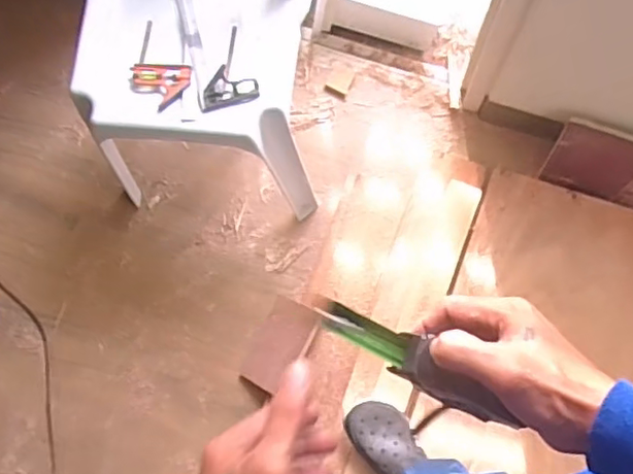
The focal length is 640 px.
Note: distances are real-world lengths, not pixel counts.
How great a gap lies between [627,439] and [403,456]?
3.014ft

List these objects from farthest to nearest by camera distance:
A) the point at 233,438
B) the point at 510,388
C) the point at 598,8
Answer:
the point at 598,8
the point at 233,438
the point at 510,388

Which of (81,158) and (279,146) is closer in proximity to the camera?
(279,146)

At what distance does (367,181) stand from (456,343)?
3.525ft

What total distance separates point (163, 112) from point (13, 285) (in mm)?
671

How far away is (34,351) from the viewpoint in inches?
56.71

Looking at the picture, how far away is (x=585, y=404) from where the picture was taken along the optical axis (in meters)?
0.37

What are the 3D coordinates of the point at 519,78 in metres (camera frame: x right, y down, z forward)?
(0.434, -0.339, 1.378)

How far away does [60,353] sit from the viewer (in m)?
1.42

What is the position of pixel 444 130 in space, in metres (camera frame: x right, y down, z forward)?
(0.296, -0.246, 1.479)

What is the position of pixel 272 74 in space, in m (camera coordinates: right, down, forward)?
(-0.073, -0.272, 1.078)

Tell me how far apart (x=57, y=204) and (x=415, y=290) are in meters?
0.82

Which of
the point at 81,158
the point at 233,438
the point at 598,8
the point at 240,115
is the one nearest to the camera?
the point at 233,438

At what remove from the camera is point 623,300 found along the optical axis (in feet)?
4.38

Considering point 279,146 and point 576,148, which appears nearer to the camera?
point 279,146

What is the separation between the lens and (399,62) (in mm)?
1536

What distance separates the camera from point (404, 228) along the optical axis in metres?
1.41

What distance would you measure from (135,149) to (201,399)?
58.1 cm

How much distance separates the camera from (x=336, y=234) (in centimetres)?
144.5

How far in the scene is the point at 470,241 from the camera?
136.7cm

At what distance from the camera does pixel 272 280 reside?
4.736 feet

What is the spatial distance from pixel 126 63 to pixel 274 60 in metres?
0.25

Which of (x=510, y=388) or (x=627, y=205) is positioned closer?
(x=510, y=388)
